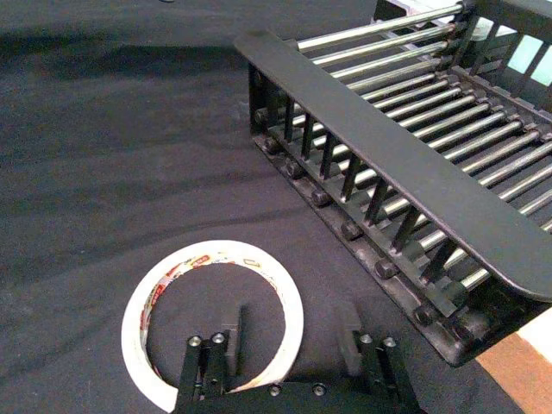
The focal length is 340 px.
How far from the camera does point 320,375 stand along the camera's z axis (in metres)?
0.166

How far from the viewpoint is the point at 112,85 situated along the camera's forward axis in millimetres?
346

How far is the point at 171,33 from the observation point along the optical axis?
17.15 inches

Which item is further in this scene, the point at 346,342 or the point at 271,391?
the point at 346,342

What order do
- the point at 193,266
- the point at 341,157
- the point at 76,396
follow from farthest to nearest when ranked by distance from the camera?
the point at 341,157 → the point at 193,266 → the point at 76,396

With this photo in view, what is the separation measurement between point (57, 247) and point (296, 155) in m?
0.169

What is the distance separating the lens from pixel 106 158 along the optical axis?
0.888 feet

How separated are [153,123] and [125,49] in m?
0.168

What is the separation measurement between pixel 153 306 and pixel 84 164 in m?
0.146

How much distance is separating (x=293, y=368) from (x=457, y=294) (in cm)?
9.3

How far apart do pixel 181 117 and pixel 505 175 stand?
271 mm

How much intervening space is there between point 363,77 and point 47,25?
1.387 ft

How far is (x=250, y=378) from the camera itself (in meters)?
0.164

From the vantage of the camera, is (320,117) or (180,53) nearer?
(320,117)

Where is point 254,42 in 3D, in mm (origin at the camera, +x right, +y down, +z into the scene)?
(-15, -108, 216)

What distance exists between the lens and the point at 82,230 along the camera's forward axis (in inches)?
8.76

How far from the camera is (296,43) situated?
0.236 meters

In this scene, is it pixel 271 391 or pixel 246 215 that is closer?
pixel 271 391

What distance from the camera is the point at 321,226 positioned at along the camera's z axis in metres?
0.228

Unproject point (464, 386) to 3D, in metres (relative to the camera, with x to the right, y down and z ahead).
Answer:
(0.091, 0.085, 0.164)

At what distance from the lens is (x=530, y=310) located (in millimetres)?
120

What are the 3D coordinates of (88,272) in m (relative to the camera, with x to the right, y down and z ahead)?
(-0.113, 0.036, 0.201)

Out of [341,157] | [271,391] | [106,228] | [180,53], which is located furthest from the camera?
[180,53]
